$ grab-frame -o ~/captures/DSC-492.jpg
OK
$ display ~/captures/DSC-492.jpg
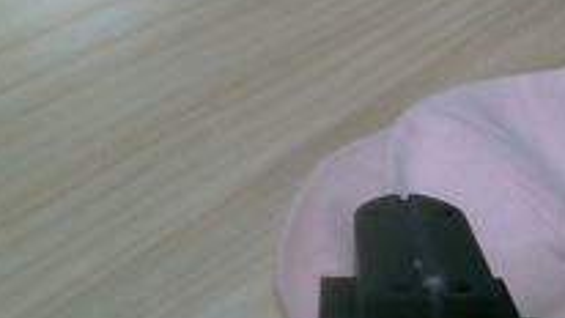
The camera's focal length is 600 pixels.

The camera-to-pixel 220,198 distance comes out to 16.7cm.
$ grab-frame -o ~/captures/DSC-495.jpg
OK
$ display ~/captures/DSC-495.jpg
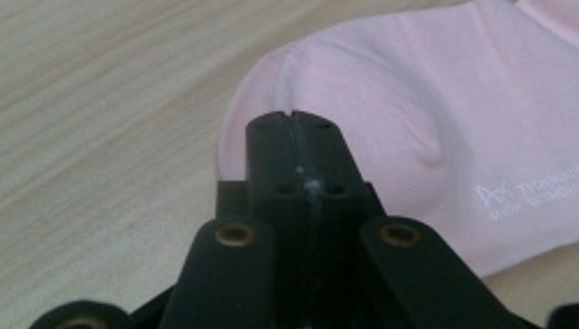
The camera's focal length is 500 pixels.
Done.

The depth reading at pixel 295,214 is 8.1cm.
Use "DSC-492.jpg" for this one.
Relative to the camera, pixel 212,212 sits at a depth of 16.5cm.
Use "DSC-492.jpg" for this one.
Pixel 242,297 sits 15.2cm from the camera.
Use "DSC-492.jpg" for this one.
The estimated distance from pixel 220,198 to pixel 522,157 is 8.1cm.
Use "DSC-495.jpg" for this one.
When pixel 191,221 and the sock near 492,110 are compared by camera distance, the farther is the sock near 492,110.
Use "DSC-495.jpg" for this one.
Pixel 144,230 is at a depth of 13.7cm.
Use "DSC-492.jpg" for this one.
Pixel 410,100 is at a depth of 19.0cm.
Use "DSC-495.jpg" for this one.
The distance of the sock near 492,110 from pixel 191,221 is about 10.5cm.
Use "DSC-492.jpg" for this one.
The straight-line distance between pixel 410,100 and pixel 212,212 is 7.3cm.
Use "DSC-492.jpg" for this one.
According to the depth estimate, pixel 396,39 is 20.3cm from the camera.
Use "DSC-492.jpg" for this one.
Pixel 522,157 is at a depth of 14.8cm.
